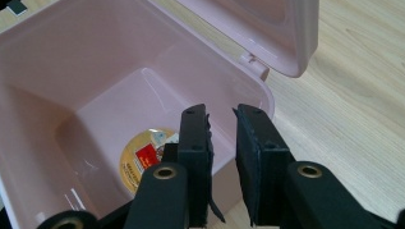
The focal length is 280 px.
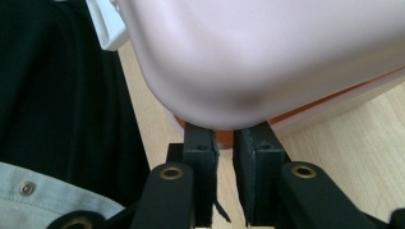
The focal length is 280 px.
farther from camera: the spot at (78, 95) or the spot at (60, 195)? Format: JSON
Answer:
{"estimate": "spot at (78, 95)"}
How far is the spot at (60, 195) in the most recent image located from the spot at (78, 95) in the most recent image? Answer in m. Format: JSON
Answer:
{"estimate_m": 0.096}
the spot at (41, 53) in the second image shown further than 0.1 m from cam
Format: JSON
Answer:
{"estimate": true}
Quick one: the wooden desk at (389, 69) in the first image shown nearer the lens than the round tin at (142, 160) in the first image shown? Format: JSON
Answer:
{"estimate": false}
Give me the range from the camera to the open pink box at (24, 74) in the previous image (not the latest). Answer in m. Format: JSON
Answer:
{"estimate_m": 0.264}
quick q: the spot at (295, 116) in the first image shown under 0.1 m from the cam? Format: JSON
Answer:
{"estimate": false}
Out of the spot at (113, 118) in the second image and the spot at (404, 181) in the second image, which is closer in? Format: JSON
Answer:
{"estimate": "spot at (404, 181) in the second image"}
